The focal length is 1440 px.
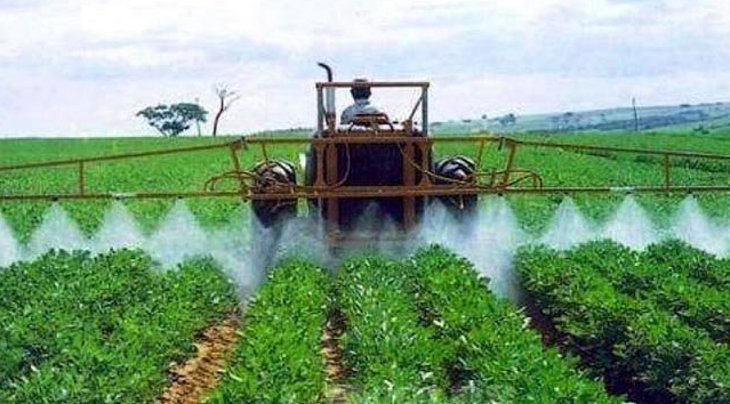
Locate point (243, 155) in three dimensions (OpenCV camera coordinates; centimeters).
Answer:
(-438, -168, 5221)

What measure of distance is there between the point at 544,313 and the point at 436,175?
2863 mm

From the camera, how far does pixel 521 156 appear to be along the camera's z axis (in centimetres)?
5039

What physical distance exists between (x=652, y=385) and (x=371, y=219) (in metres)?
6.46

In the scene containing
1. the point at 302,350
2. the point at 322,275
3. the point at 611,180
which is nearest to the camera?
the point at 302,350

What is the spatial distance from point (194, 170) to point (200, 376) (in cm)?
3400

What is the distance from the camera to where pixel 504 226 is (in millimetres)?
15760

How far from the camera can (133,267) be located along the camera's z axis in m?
13.8

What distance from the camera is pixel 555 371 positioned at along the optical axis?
789cm

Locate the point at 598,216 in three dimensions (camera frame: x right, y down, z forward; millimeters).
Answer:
(3580, 219, 22163)

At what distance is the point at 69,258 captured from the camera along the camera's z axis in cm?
1415

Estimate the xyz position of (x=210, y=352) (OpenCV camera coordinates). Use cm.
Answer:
(-130, 126, 1212)

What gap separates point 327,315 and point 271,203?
2820 millimetres

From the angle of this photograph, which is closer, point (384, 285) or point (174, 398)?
point (174, 398)

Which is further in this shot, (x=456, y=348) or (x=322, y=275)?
(x=322, y=275)

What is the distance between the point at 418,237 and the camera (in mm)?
15391

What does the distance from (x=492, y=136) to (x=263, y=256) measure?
2.90 m

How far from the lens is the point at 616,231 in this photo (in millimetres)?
17115

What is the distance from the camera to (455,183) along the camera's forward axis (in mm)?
15018

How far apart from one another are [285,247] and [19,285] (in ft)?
12.6

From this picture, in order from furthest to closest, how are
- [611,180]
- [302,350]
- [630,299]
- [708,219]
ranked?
[611,180] > [708,219] > [630,299] > [302,350]

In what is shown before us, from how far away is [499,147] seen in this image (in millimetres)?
14410

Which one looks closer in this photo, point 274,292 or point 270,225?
point 274,292
